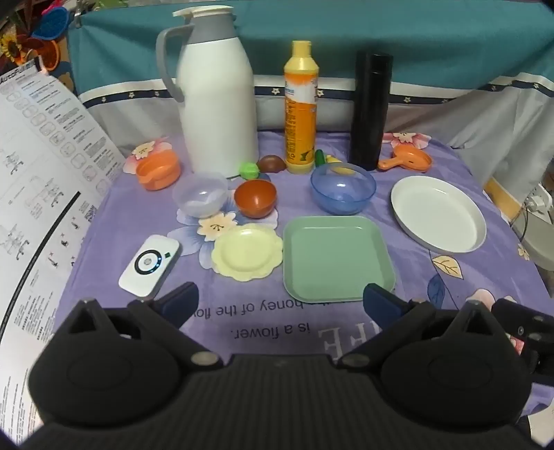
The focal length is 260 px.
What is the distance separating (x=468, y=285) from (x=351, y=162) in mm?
320

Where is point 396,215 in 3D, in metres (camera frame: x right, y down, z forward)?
(0.182, -0.010, 0.370)

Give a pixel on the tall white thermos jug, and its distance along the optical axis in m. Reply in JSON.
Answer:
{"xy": [216, 100], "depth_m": 0.372}

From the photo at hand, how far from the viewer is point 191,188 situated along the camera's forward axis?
1.366ft

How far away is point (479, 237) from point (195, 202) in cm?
48.6

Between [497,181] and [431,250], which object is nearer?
[431,250]

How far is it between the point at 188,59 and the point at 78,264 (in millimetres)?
387

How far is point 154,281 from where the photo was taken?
0.298 meters

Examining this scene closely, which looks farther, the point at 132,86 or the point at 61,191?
the point at 132,86

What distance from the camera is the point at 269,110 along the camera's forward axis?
0.520 m

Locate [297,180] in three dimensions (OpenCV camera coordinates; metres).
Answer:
(0.034, -0.073, 0.458)

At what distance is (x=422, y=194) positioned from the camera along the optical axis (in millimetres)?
424

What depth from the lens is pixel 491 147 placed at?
1.591 feet

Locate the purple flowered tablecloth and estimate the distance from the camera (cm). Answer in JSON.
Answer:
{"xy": [409, 277], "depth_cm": 30.6}

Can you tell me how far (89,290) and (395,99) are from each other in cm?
64.6

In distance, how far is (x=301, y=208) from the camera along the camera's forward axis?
408 mm

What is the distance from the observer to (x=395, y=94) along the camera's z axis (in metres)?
0.434

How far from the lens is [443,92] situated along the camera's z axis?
1.320ft
